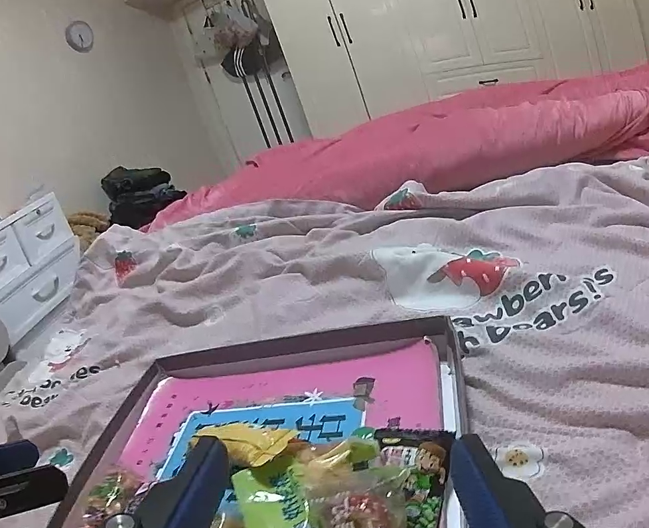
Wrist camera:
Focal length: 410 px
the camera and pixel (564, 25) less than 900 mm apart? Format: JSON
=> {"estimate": false}
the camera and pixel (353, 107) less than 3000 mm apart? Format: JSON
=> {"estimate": true}
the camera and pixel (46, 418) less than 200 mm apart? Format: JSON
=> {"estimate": false}
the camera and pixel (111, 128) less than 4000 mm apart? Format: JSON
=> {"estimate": true}
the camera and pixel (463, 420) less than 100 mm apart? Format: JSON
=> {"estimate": false}
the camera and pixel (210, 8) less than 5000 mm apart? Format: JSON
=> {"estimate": true}
